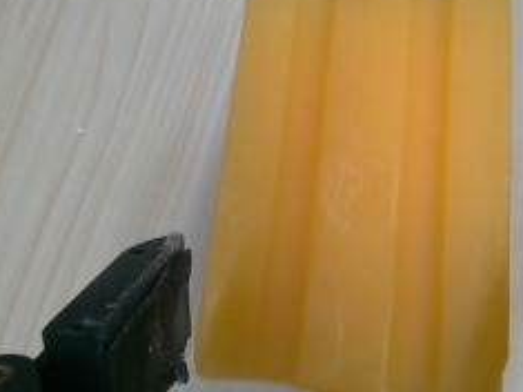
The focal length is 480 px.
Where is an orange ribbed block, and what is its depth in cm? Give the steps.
Position in the image: (363, 185)
Edges: (218, 195), (507, 199)
Size in the image = √((507 − 218)² + (199 − 195)²) = 289 px
Actual size ≈ 6.8 cm
Distance = focal length × actual size ÷ size in the image = 480 × 6.8 ÷ 289 = 11.3 cm
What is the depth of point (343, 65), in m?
0.12
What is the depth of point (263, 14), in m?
0.13
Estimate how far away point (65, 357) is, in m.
0.06
